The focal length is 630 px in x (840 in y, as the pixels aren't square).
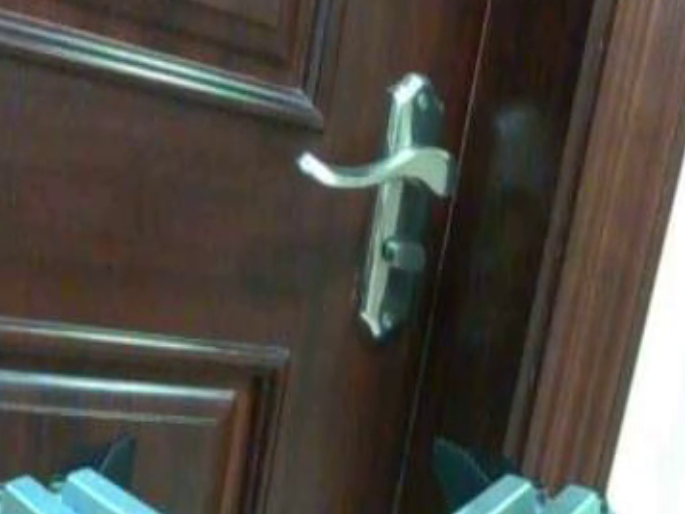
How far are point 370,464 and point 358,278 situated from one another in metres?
0.123

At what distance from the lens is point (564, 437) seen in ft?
1.444

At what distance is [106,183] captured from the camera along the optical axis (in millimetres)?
385

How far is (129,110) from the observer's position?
38.3 centimetres

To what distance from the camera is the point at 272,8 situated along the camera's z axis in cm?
41.7

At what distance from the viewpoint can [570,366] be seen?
0.432 m

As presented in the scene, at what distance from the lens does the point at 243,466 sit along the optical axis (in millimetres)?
472

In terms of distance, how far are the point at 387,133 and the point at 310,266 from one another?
94 mm

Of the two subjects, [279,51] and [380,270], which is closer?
[279,51]

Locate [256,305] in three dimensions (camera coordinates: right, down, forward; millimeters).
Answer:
(-63, 26, 450)

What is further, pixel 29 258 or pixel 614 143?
pixel 614 143

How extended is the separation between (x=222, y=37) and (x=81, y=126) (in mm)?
101

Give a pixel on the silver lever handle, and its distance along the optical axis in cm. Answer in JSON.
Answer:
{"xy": [389, 172], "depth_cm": 42.5}

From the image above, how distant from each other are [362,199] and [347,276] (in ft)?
0.148

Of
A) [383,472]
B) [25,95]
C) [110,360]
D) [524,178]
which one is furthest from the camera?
[383,472]

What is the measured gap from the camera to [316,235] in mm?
461

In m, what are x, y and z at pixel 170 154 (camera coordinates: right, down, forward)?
(-0.114, -0.051, 0.401)

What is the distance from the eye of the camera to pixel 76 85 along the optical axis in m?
0.365
